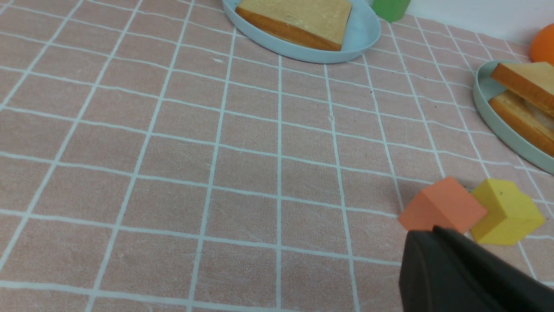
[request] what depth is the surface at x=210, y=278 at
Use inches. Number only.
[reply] 8.7
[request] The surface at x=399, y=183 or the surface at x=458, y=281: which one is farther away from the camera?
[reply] surface at x=399, y=183
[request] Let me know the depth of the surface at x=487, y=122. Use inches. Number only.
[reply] 15.7
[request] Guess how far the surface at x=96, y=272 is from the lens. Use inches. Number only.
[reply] 8.1
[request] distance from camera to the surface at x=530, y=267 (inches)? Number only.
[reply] 11.4
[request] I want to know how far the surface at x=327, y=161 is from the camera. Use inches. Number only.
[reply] 12.2
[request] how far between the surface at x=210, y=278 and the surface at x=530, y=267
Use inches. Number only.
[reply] 9.2
